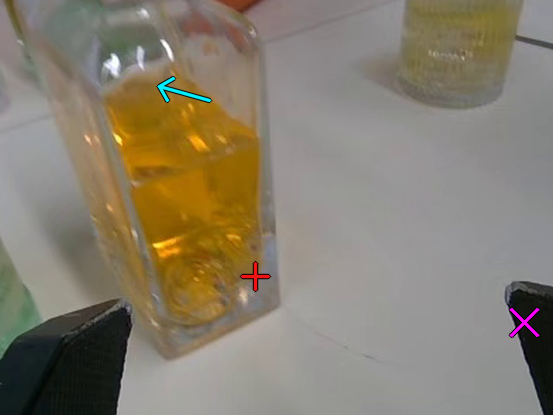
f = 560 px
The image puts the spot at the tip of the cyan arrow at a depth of 16.1 centimetres.
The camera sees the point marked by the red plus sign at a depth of 21.2 centimetres.
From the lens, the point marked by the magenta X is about 9.6 centimetres away.
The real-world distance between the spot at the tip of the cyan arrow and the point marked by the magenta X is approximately 11.4 centimetres.
